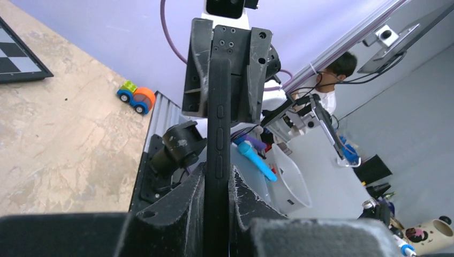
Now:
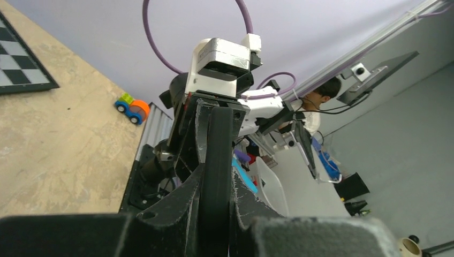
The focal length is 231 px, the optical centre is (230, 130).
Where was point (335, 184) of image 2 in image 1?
[354, 169]
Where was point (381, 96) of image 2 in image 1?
[398, 72]
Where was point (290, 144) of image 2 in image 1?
[310, 125]
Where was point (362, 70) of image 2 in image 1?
[388, 33]
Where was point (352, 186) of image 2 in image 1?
[373, 168]
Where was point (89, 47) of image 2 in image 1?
[84, 34]
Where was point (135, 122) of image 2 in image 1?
[140, 111]
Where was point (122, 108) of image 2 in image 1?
[125, 98]
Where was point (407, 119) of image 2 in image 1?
[428, 94]
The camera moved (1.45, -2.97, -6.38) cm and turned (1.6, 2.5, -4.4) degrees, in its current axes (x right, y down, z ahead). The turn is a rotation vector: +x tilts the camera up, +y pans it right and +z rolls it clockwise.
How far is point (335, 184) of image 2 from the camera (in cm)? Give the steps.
Match in image 1: (354, 169)
Lens distortion: small
Without the rotation = (354, 169) rotated by (-1.6, -2.5, 4.4) degrees = (338, 184)
Disparity in x = 338 - 335 = 3 px, too small to triangulate
Estimated depth ≈ 256.0 cm
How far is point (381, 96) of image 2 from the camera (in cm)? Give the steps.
Match in image 1: (398, 72)
Lens distortion: small
Without the rotation = (398, 72) rotated by (-1.6, -2.5, 4.4) degrees = (386, 93)
Disparity in x = 386 - 381 = 5 px, too small to triangulate
Estimated depth ≈ 274.9 cm
